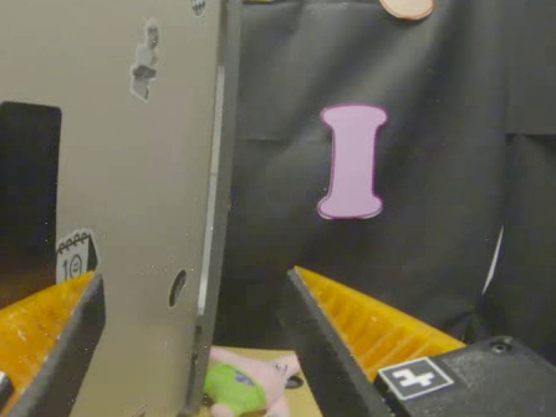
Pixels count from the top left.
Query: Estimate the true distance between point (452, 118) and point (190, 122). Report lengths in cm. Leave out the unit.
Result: 79.4
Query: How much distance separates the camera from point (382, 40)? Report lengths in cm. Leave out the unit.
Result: 87.9
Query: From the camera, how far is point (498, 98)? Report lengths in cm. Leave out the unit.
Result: 91.6
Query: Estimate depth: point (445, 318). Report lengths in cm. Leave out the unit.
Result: 106.0
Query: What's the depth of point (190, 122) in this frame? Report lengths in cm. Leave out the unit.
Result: 34.6
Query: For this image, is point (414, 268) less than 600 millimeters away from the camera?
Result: no
